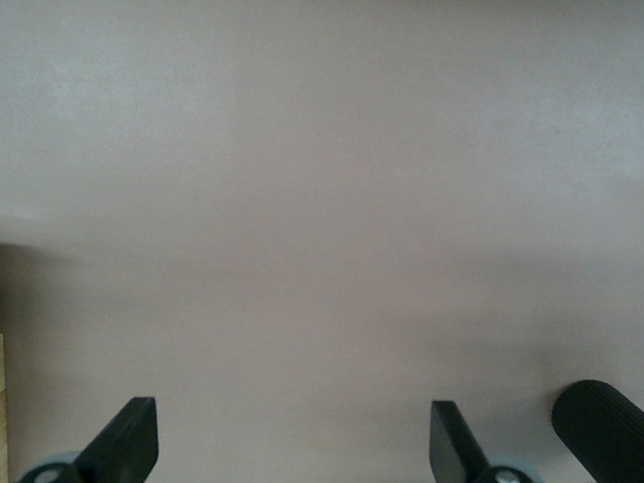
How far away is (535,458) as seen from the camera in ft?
2.01

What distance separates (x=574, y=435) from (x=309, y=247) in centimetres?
38.8

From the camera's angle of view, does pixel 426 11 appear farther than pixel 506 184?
No

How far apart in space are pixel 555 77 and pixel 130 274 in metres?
0.55

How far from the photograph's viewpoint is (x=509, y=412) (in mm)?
601

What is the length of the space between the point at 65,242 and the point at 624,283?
687 millimetres

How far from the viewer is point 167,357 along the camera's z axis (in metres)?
0.59

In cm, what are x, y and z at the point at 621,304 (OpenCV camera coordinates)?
(37.6, 7.9, 57.4)

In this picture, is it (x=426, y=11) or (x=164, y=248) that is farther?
(x=164, y=248)

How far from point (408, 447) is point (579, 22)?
556 mm

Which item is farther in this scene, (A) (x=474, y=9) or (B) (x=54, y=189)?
(B) (x=54, y=189)

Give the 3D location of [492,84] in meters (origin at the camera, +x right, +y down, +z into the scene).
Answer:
(0.196, -0.179, 0.527)

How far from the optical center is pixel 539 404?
0.60 m

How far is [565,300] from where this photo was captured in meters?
0.57

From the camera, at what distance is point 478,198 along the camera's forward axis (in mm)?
551

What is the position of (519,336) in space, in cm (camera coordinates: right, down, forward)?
(24.9, 12.0, 58.2)

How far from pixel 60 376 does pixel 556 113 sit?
687mm

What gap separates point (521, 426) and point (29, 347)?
641mm

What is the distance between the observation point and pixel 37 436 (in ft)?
2.00

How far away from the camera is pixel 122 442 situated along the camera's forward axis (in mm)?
126

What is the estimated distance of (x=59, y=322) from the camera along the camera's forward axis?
0.58m
